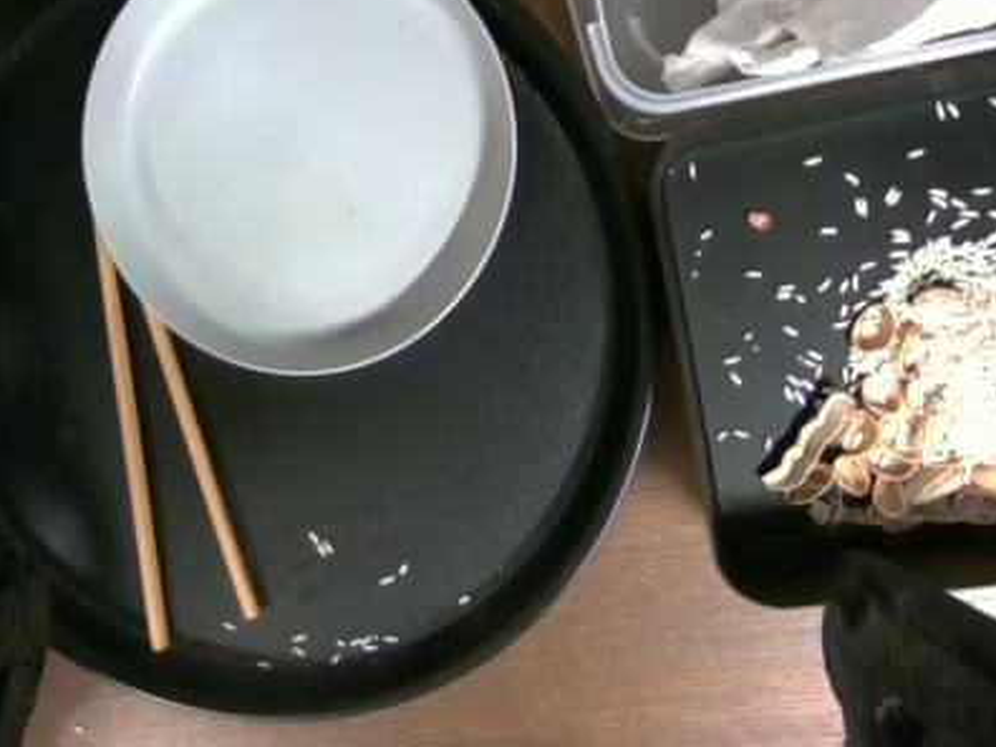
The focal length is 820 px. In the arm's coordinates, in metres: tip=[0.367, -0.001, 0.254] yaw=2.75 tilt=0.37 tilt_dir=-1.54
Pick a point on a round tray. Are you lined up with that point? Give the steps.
Round tray: at (447, 458)
Spot straight below the gripper: (530, 317)
Error right in the picture ~ -0.036 m
Error up in the picture ~ -0.063 m
Picture right, in the arm's axes = (cos(yaw), sin(yaw)) = (cos(2.75), sin(2.75)) = (-0.924, 0.382)
Picture up, in the arm's axes = (-sin(yaw), cos(yaw)) = (-0.382, -0.924)
Move = error right * picture right + error up * picture up = -0.036 * (-0.924, 0.382) + (-0.063) * (-0.382, -0.924) = (0.057, 0.044) m
Target = tip + move = (0.367, -0.001) + (0.057, 0.044) = (0.424, 0.043) m
Distance to move = sqrt(0.057**2 + 0.044**2) = 0.072 m
Lined up (within 0.02 m)? 0.072 >= 0.02, so no
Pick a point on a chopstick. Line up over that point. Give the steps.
Chopstick: at (104, 258)
Spot straight below the gripper: (530, 317)
Error right in the picture ~ -0.196 m
Error up in the picture ~ 0.023 m
Picture right, in the arm's axes = (cos(yaw), sin(yaw)) = (cos(2.75), sin(2.75)) = (-0.924, 0.382)
Picture up, in the arm's axes = (-sin(yaw), cos(yaw)) = (-0.382, -0.924)
Move = error right * picture right + error up * picture up = -0.196 * (-0.924, 0.382) + 0.023 * (-0.382, -0.924) = (0.172, -0.096) m
Target = tip + move = (0.367, -0.001) + (0.172, -0.096) = (0.539, -0.097) m
Distance to move = sqrt(0.172**2 + (-0.096)**2) = 0.197 m
Lined up before moving (within 0.02 m)? 0.197 >= 0.02, so no
